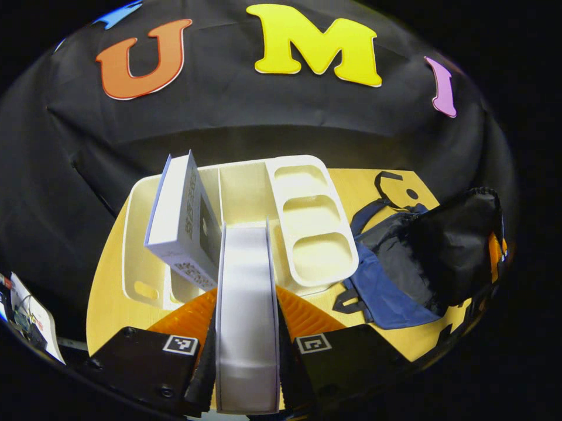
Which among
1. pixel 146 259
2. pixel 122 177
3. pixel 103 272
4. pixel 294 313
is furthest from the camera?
pixel 122 177

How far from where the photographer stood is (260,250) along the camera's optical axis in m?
0.154

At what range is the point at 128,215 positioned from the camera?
0.219m

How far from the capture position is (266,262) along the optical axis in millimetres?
144

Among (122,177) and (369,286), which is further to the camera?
(122,177)

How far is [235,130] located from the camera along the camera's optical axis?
447mm

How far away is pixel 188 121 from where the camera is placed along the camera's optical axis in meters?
0.401

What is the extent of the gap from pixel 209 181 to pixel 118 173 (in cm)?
49.3

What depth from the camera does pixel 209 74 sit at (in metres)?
0.312

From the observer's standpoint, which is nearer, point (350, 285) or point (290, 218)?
point (290, 218)

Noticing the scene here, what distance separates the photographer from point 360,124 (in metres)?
0.456

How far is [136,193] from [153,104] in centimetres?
31.6

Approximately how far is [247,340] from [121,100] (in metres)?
0.625

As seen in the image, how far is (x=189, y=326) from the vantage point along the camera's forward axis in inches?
2.93

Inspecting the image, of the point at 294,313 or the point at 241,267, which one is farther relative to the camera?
the point at 241,267

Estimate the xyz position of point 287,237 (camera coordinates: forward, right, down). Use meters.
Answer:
(0.254, 0.009, 0.042)

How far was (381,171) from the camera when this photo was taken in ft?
2.065

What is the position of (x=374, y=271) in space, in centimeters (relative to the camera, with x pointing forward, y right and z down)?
(33.8, 20.6, 14.2)

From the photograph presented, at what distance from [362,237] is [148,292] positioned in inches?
19.00

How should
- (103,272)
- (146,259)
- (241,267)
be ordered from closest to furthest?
(241,267), (146,259), (103,272)

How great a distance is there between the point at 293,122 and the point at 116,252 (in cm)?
63.0

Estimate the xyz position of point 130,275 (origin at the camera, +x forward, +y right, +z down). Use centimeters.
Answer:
(18.7, -21.4, 11.1)

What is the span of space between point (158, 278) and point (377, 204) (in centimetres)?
57.8
